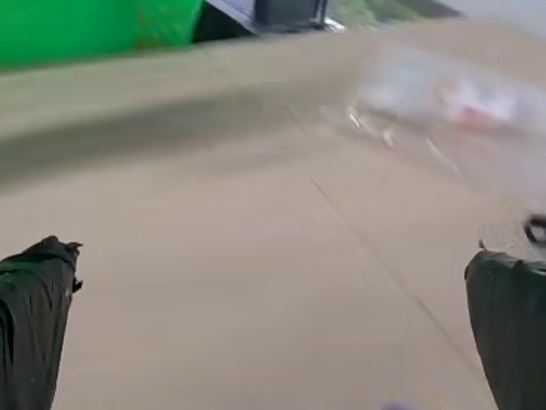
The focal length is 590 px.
Operator: Compare the depth of the point at 131,42 and the point at 479,293; which is closer to the camera?
Robot: The point at 479,293.
Operator: Which is closer to where the photo was taken from, the point at 242,173 or the point at 371,98?
Robot: The point at 242,173.
Operator: Depth order question: does the point at 37,263 come after the point at 238,192 going away from the camera? Reply YES or NO.
Robot: NO.
Operator: Between the point at 242,173 and the point at 74,192, what's the distance? In centimeters, please. A rough figure will do. Write numbers in words.
Robot: Eleven centimetres.
Operator: How far does the point at 238,192 sit from the point at 37,263? In centimeters, please. A rough figure will do. Write numbers in words.
Robot: Twenty-nine centimetres.
Operator: Quick one: depth of the point at 74,192? In centimeters, please. A rough figure will do. Write numbers in words.
Robot: Thirty-five centimetres.
Operator: How far is the point at 479,293 from the point at 131,42? In centimeters, please. A rough figure will do. Write numbers in words.
Robot: Forty-nine centimetres.
